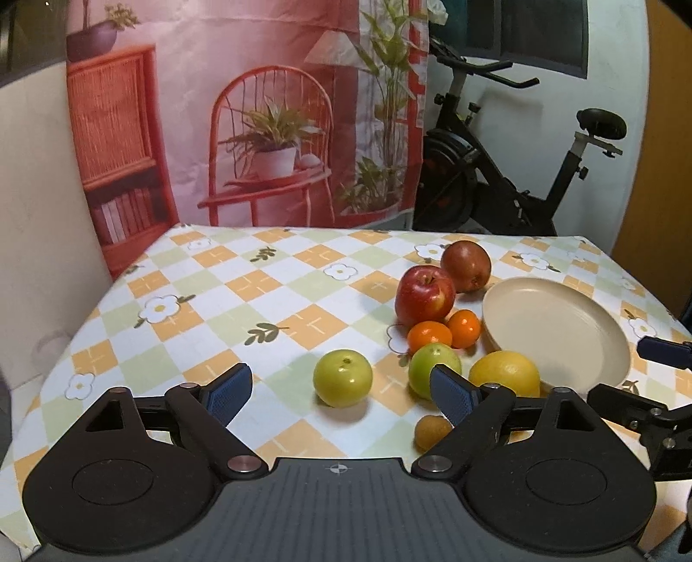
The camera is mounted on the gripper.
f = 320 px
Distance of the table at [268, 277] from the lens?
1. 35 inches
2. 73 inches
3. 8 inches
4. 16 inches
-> 4.
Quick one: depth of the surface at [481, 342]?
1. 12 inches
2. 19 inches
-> 1.
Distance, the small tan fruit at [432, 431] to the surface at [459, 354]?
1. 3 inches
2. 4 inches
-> 2.
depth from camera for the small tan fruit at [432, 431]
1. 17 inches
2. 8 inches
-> 2.
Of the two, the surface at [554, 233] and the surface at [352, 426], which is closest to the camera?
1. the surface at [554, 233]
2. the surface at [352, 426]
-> 2.
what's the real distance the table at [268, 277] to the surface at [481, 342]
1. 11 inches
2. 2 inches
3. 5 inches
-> 1.
